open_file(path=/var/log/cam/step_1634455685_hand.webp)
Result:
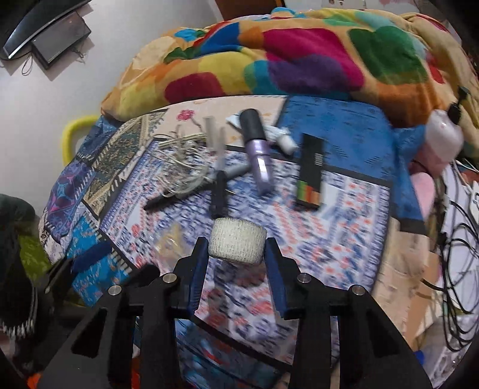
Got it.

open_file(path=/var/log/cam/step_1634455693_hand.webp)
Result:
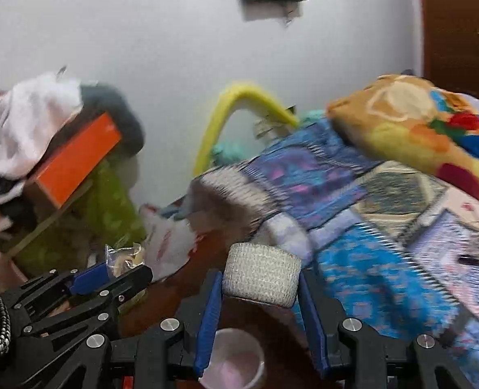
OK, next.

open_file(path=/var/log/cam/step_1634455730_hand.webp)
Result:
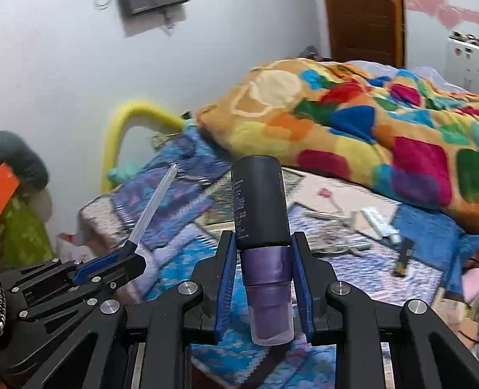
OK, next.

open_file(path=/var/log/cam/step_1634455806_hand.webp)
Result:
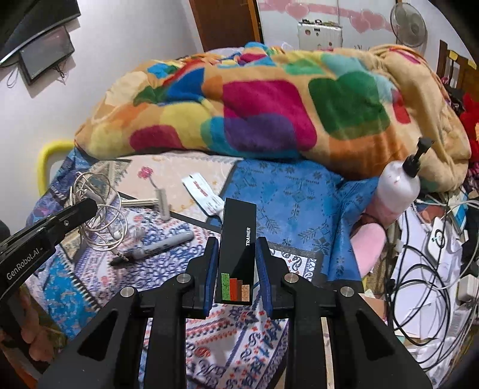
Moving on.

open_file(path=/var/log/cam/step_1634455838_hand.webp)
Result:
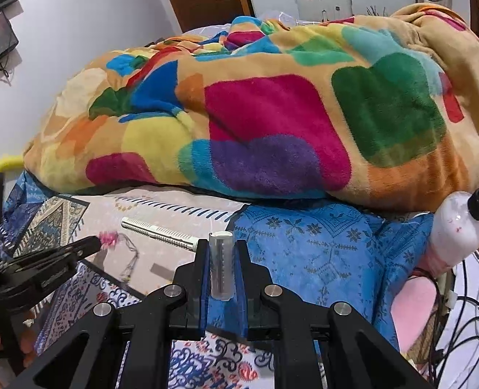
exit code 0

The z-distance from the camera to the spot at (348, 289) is fifteen centimetres.
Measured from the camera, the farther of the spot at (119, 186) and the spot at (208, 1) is the spot at (208, 1).
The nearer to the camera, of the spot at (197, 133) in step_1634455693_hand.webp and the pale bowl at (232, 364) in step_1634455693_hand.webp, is the pale bowl at (232, 364) in step_1634455693_hand.webp.
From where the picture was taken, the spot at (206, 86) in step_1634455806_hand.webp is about thirty-three centimetres away.
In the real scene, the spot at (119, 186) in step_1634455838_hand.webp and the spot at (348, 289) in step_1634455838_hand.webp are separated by thirty-four centimetres, point to point.
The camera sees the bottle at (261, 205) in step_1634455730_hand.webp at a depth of eleven centimetres.
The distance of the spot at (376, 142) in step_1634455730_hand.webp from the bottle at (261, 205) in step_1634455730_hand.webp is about fifty-four centimetres.
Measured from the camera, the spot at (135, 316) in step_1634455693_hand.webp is eighty-eight centimetres away.
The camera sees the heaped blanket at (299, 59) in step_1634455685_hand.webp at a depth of twenty-one centimetres.
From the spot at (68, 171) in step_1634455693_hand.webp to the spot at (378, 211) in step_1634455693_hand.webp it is sixty-seven centimetres.
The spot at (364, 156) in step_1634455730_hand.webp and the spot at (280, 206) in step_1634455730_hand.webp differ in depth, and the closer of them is the spot at (280, 206) in step_1634455730_hand.webp.
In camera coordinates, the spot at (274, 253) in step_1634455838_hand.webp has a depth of nineteen centimetres.
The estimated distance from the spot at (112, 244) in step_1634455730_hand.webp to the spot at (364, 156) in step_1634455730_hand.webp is fifty-nine centimetres.
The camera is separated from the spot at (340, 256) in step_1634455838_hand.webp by seventeen centimetres.
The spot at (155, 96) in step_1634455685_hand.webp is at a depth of thirty-five centimetres.
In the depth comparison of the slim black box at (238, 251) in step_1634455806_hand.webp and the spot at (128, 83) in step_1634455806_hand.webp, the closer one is the slim black box at (238, 251) in step_1634455806_hand.webp.
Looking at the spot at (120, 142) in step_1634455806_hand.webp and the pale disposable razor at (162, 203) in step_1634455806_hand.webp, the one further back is the spot at (120, 142) in step_1634455806_hand.webp.
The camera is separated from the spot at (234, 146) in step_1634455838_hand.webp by twenty-five centimetres.
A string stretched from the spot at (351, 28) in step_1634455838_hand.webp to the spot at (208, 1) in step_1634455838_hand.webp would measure two hundred thirty-six centimetres.
